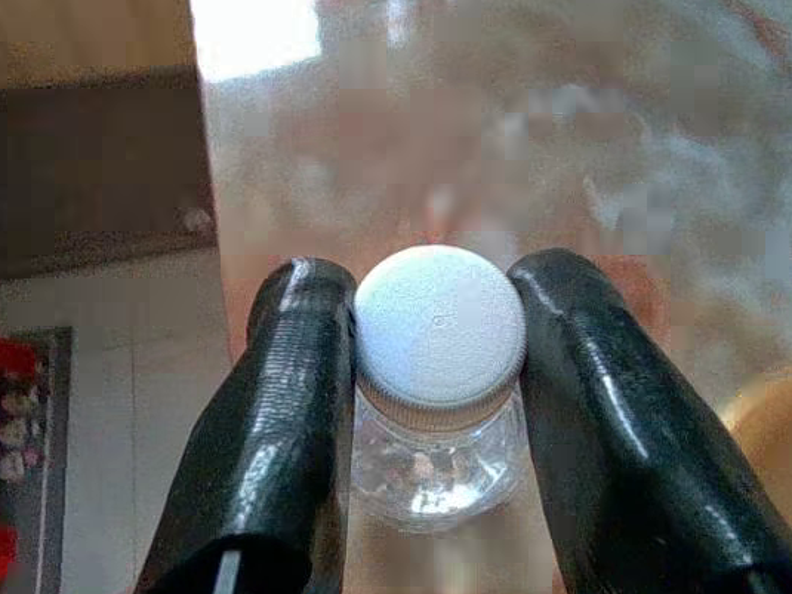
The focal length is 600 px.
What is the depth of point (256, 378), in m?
0.065
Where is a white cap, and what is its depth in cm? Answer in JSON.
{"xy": [440, 314], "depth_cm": 9.1}
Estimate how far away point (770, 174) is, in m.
0.286
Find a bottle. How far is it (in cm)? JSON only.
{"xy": [440, 439], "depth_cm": 9.8}
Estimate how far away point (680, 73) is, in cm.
31.9
